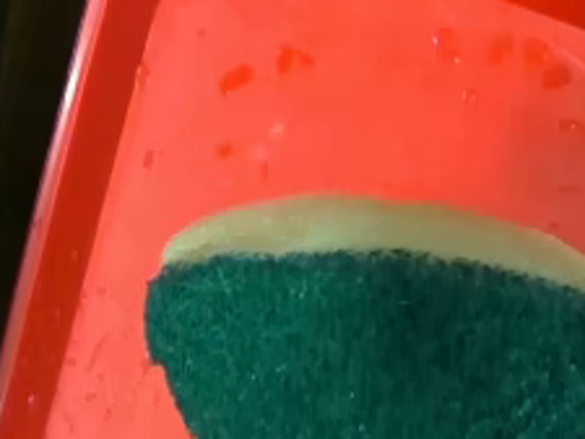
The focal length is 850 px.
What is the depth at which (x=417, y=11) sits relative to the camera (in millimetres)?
220

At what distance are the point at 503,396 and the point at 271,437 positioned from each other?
0.86 inches

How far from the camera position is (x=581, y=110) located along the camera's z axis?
0.226 metres

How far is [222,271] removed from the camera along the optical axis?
0.254 ft

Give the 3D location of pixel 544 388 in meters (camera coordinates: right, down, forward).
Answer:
(0.024, 0.016, 0.077)

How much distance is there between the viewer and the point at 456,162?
227 mm

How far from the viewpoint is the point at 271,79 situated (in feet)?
0.723

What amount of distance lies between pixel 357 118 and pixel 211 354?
0.152 meters

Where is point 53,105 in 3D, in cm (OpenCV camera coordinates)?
(-5.8, -2.8, 22.0)

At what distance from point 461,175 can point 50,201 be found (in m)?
0.105

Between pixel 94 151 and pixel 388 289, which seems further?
pixel 94 151

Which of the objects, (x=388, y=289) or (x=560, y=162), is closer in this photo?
(x=388, y=289)

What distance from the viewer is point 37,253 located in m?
0.211

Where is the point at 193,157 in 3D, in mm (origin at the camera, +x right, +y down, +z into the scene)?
(-25, -16, 223)

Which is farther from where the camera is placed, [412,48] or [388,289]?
[412,48]

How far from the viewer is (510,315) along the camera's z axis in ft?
0.250

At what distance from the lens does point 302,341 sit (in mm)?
76

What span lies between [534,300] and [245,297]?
0.027m

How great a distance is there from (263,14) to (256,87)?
18mm

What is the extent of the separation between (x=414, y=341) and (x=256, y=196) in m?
0.152

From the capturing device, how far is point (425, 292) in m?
0.075
